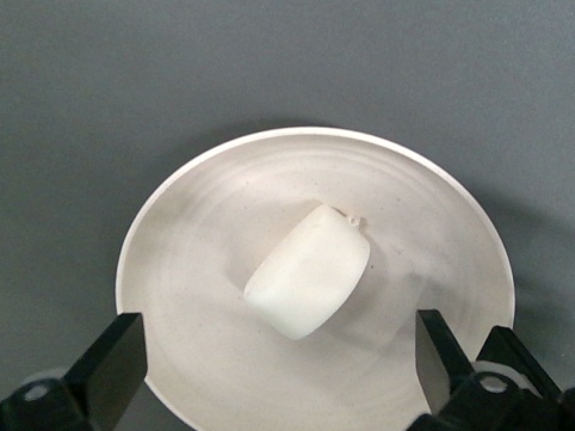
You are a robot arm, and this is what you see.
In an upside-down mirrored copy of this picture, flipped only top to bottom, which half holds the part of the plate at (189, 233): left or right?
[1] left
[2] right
1
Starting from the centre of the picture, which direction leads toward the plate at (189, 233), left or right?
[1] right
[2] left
2
